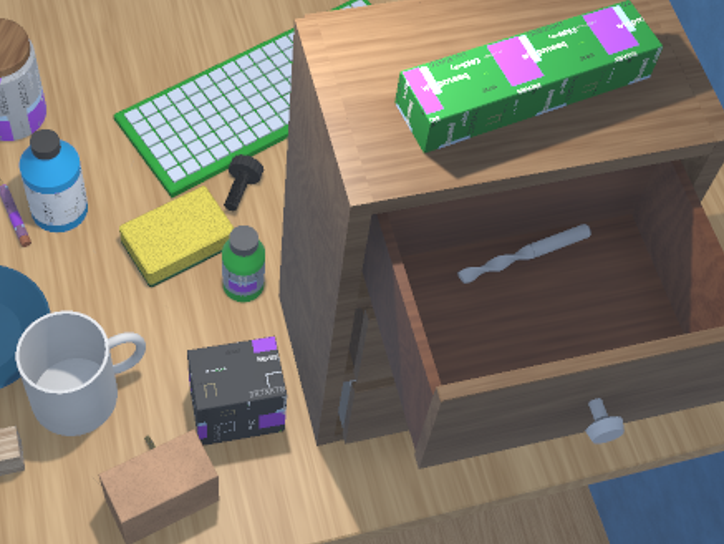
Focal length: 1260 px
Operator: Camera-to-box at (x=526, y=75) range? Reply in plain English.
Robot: It's 0.92 m away.
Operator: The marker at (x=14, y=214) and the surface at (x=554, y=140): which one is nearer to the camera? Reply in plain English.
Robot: Going with the surface at (x=554, y=140).
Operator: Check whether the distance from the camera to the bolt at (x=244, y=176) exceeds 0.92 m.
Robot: yes
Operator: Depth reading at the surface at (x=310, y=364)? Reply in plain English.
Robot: Roughly 1.23 m from the viewpoint.
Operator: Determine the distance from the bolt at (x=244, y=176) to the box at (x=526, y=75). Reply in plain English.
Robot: Straight line: 0.56 m.
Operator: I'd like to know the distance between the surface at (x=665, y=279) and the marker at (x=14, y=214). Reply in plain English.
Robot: About 0.72 m.
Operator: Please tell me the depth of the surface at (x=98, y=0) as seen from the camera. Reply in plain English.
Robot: 1.55 m.
